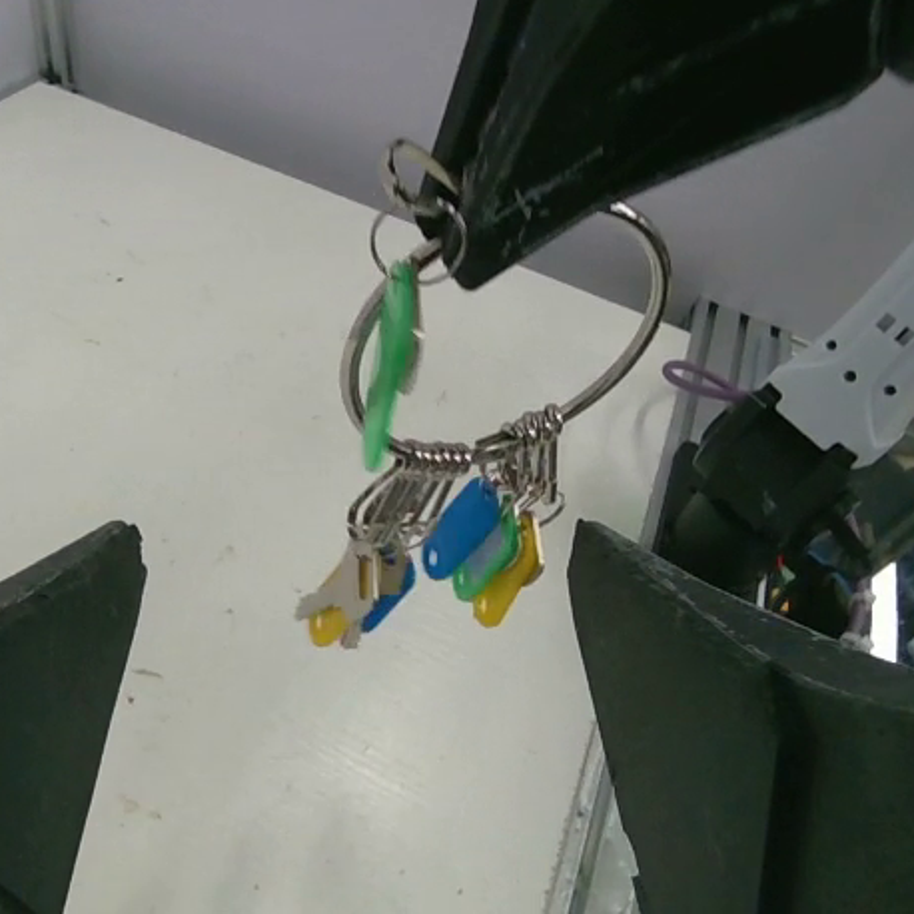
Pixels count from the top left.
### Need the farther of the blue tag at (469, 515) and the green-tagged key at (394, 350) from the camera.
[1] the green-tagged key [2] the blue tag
2

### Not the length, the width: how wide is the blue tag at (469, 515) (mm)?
15 mm

